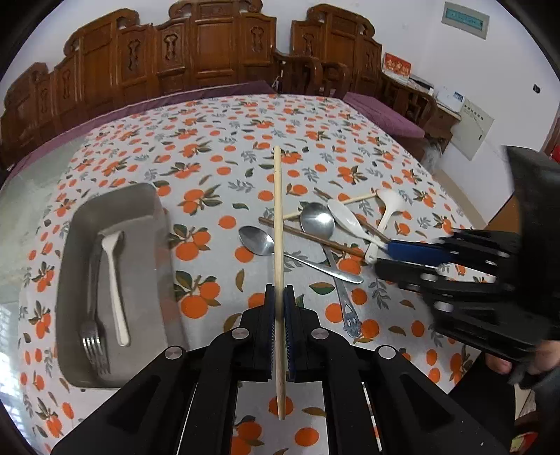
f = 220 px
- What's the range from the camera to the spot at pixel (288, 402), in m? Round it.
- 0.15 meters
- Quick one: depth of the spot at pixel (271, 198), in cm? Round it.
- 29 centimeters
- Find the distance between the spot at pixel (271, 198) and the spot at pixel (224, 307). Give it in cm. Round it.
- 16 centimeters
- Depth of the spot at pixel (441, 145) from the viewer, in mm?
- 1264 millimeters
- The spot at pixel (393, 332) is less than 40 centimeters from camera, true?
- yep
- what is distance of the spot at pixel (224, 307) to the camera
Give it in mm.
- 194 millimeters
